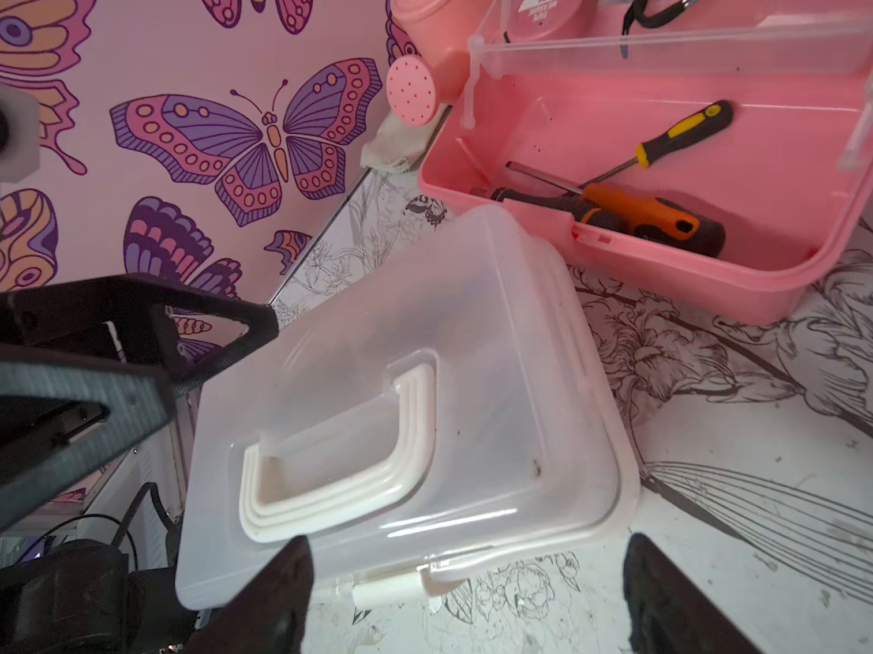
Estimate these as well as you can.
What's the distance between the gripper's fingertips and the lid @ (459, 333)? 9.9 centimetres
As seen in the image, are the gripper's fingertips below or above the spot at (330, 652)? above
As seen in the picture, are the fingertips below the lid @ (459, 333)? yes
